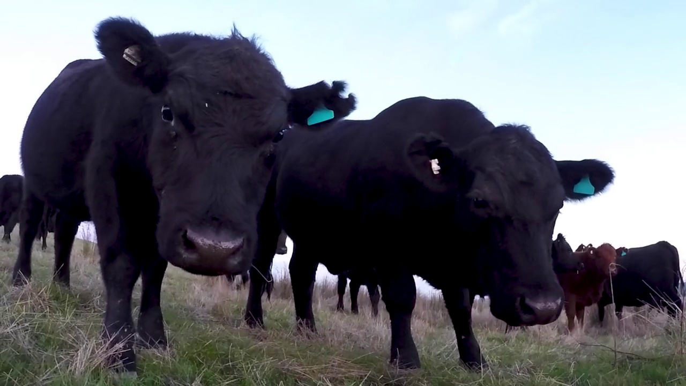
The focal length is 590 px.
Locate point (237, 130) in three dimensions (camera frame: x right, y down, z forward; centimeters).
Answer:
(-60, -36, 338)

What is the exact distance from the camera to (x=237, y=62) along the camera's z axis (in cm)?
369

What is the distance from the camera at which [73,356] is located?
10.9 feet

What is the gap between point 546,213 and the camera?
4281 mm

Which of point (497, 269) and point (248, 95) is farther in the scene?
point (497, 269)

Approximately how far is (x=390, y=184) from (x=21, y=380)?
10.6 feet

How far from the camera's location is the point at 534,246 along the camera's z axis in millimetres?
4102

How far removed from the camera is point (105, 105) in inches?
171

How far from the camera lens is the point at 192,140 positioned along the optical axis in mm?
3332

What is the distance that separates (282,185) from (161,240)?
4184 mm

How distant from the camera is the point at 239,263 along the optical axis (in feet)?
9.46

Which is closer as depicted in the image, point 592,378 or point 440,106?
point 592,378

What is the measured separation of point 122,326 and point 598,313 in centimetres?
1560

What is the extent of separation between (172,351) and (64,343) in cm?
65

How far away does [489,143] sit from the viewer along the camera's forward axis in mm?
4770

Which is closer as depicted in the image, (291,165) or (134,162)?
(134,162)

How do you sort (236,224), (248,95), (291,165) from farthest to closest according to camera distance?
(291,165)
(248,95)
(236,224)

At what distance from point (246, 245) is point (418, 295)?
14.2m

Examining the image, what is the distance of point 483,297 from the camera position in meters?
5.10

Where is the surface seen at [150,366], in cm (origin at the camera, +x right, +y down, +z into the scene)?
(-113, 102, 346)

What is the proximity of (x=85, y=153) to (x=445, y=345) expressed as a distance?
4159 mm

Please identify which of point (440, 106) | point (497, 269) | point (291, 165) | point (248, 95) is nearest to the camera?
point (248, 95)

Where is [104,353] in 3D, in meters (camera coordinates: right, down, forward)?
(-1.34, 0.90, 3.32)
